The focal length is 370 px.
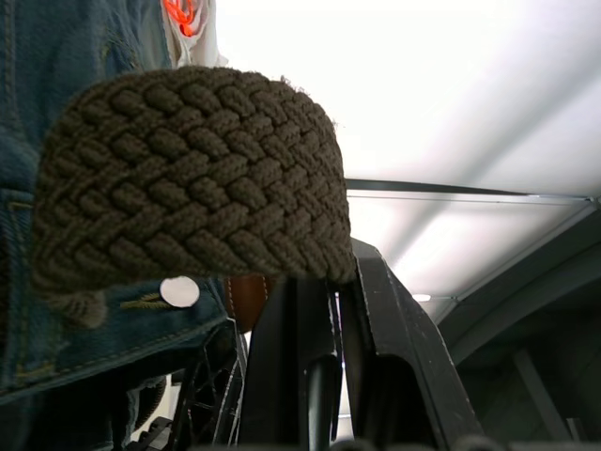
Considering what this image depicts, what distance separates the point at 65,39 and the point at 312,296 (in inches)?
8.34

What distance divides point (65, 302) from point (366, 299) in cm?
5.7

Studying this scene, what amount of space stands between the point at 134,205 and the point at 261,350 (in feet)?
0.110

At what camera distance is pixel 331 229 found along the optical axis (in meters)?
0.071

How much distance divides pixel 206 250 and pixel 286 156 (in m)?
0.023

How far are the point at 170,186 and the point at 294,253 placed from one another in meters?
0.024

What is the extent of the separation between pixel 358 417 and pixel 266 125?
5.6cm

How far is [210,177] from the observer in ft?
0.211

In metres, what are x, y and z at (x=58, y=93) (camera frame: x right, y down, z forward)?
(-0.124, -0.070, 0.189)

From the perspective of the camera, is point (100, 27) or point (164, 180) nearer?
point (164, 180)

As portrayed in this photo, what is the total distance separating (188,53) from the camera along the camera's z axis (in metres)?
0.596

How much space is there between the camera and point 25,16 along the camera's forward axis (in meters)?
0.166

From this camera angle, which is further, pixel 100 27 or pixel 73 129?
pixel 100 27

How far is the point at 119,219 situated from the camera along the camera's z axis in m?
0.063

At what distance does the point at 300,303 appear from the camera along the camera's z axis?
2.78 inches

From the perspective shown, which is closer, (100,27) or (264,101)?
(264,101)

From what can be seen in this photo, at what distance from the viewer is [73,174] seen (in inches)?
2.55

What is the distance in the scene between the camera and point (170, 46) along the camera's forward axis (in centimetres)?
53.0

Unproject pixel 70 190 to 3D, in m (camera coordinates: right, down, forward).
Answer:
(-0.040, -0.007, 0.065)

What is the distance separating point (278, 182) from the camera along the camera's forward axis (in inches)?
2.64

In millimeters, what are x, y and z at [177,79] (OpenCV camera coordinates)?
(-22, -27, 66)
